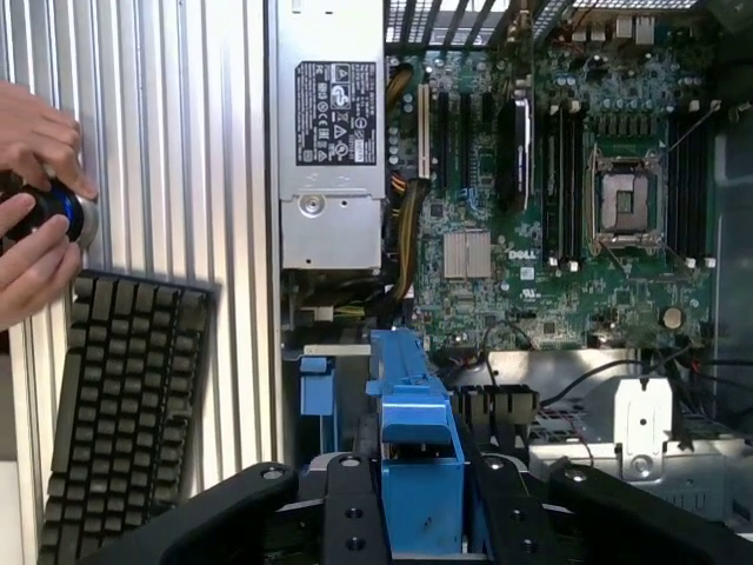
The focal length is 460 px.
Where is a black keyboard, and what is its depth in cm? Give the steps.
Position in the image: (137, 332)
Opposite edges: (59, 416), (187, 434)
Apparent size = sqrt((187 - 59)^2 + (434 - 416)^2) = 129 px
Real size ≈ 12.1 cm
Distance = focal length * real size / apparent size = 460 * 12.1 / 129 = 43.1 cm
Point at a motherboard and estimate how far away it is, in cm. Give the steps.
Position in the image: (592, 256)
Opposite edges: (551, 43), (556, 348)
Apparent size = sqrt((556 - 551)^2 + (348 - 43)^2) = 305 px
Real size ≈ 29.3 cm
Distance = focal length * real size / apparent size = 460 * 29.3 / 305 = 44.2 cm
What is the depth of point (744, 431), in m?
0.416
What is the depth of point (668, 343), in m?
0.459
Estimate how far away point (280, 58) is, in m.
0.285
